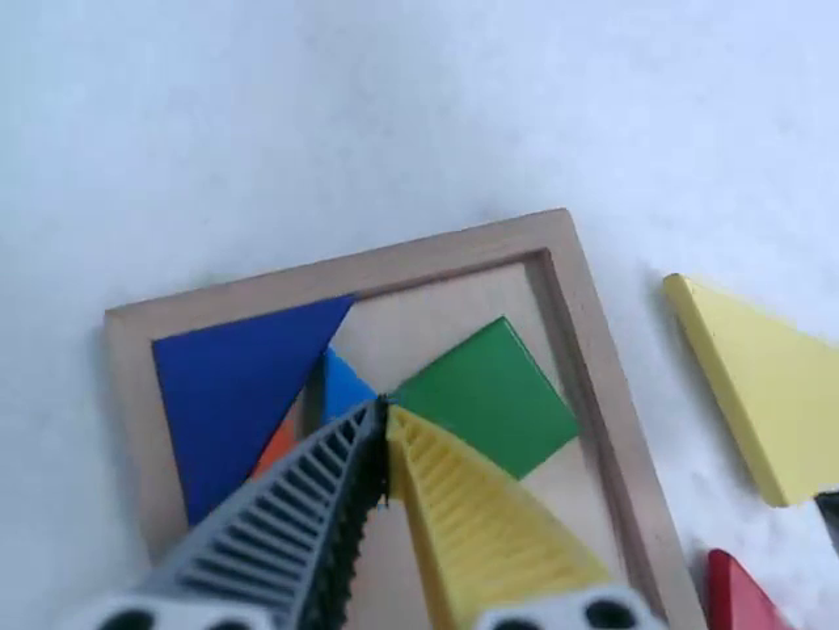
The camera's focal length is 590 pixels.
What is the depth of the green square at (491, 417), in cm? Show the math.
Real size ≈ 3.5 cm
Opposite edges: (446, 353), (529, 471)
Size in the image = √((529 - 446)² + (471 - 353)²) = 144 px
Distance from the camera = focal length × real size / size in the image = 590 × 3.5 / 144 = 14.3 cm
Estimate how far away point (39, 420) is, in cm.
13.7
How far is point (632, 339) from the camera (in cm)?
16.9
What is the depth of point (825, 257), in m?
0.19
